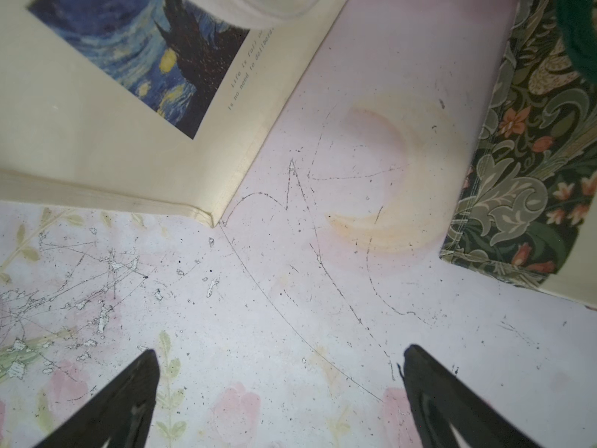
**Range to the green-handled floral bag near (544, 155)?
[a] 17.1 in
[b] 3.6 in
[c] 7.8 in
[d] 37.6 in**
c

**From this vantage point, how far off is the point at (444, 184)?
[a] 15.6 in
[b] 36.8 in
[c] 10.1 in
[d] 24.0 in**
c

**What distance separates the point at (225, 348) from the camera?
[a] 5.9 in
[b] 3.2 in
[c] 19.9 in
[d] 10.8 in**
d

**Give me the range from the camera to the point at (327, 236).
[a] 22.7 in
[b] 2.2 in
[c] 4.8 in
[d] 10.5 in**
d

